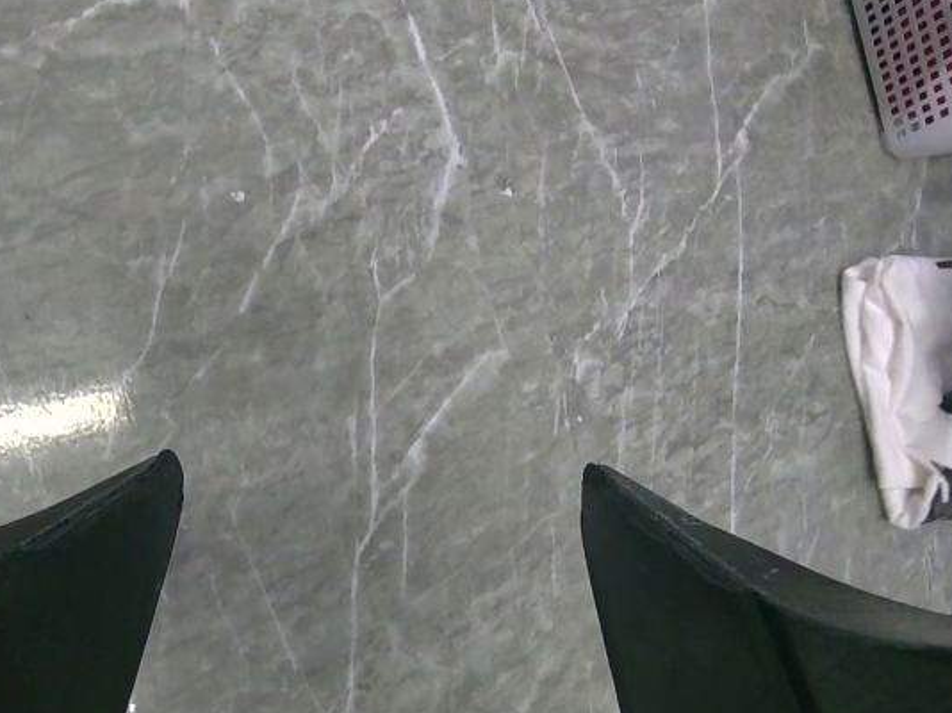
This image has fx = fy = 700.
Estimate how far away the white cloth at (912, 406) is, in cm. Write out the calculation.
Real span ≈ 22.2 cm
Edge pixels: (905, 258), (919, 523)
Span in pixels = sqrt((919 - 905)^2 + (523 - 258)^2) = 265 px
Depth = focal length * real span / span in pixels = 700 * 22.2 / 265 = 58.6 cm
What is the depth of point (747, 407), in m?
0.53
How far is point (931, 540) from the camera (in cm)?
59.3
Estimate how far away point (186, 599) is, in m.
0.36
